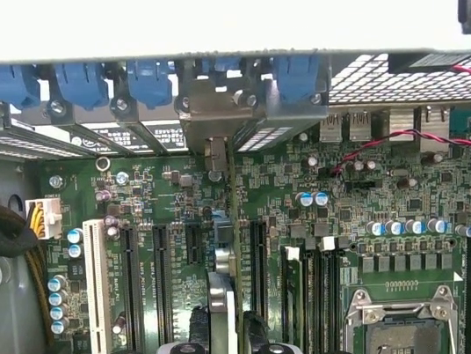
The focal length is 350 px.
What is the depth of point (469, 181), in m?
0.223
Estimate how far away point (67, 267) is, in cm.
22.0
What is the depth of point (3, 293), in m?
0.187
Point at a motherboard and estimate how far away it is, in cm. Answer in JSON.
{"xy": [346, 259], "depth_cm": 22.5}
